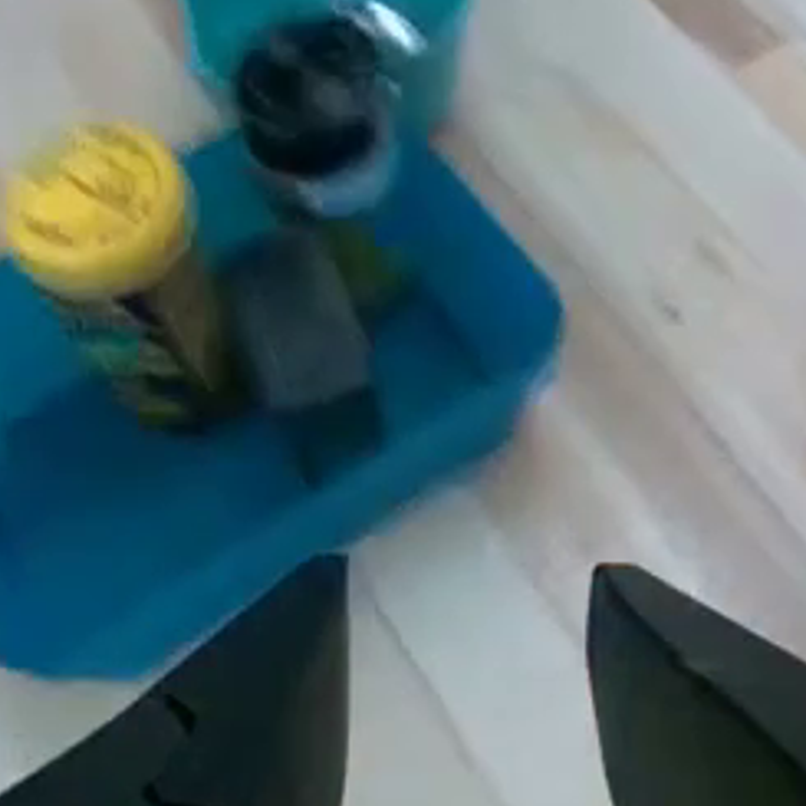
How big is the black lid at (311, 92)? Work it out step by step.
Physical size ~ 4.3 cm
Edge pixels: (295, 25), (330, 169)
Size in pixels = sqrt((330 - 295)**2 + (169 - 25)**2) = 148 px
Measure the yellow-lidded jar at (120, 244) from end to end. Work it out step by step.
Physical size ~ 9.3 cm
Edge pixels: (55, 147), (223, 399)
Size in pixels = sqrt((223 - 55)**2 + (399 - 147)**2) = 303 px
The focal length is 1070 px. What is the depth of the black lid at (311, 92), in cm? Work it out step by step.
Distance from the camera = focal length * physical size / size in pixels = 1070 * 4.3 / 148 = 31.1 cm
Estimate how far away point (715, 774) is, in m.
0.075
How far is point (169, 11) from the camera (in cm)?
45.7
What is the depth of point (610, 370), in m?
0.368
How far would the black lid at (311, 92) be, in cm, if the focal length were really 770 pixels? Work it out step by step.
Distance from the camera = focal length * physical size / size in pixels = 770 * 4.3 / 148 = 22.4 cm
